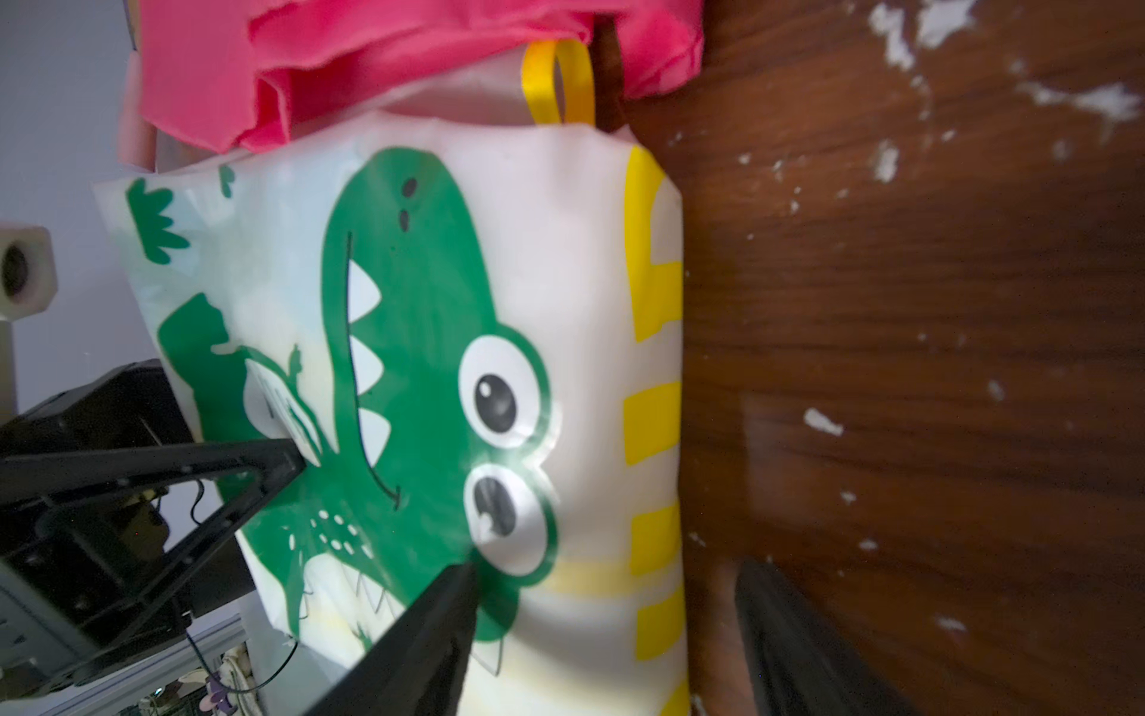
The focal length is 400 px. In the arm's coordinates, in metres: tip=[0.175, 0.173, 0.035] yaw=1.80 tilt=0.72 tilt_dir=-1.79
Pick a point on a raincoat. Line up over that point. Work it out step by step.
Raincoat: pixel (434, 311)
Going straight down, the gripper lands at: (602, 591)
Gap right in the picture: about -0.032 m
Gap up in the picture: about 0.061 m
Picture right, in the arm's axes = (cos(yaw), sin(yaw)) = (cos(1.80), sin(1.80)) = (-0.227, 0.974)
Picture up, in the arm's axes = (-sin(yaw), cos(yaw)) = (-0.974, -0.227)
Move = gap right * picture right + gap up * picture up = -0.032 * (-0.227, 0.974) + 0.061 * (-0.974, -0.227) = (-0.052, -0.045) m
Target = tip + move = (0.175, 0.173) + (-0.052, -0.045) = (0.123, 0.128) m
Length of the move = sqrt((-0.052)^2 + (-0.045)^2) = 0.069 m
Lined up before the move (within 0.02 m)? 0.069 >= 0.02, so no
